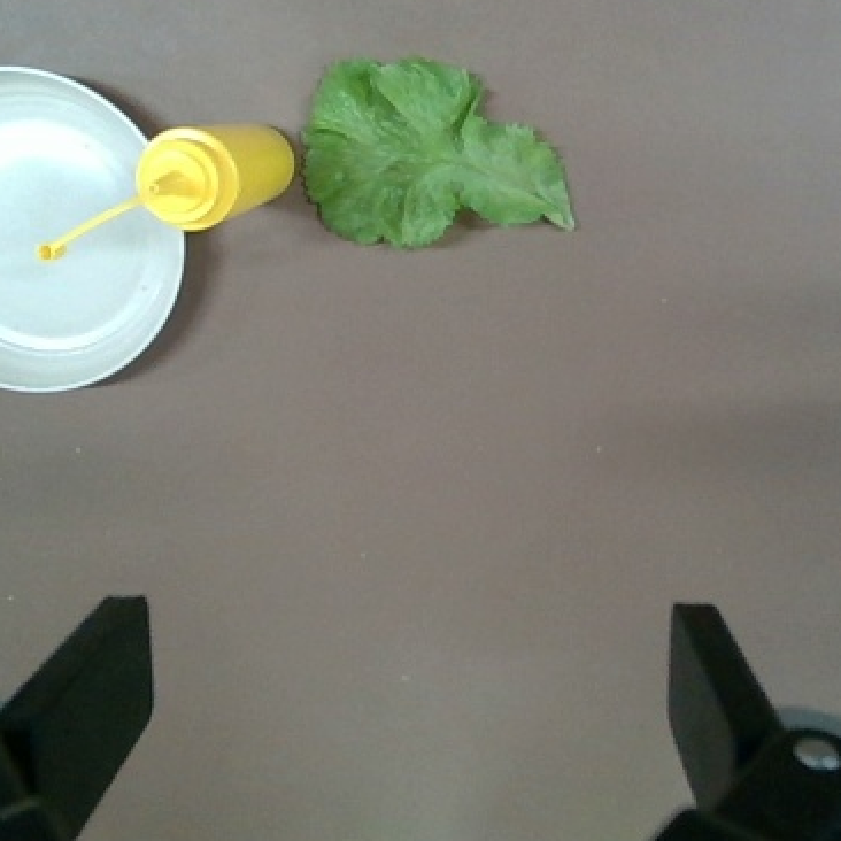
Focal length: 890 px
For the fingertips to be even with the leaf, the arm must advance 385 mm.
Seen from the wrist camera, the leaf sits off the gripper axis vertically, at 104 mm up.
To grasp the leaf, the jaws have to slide left.
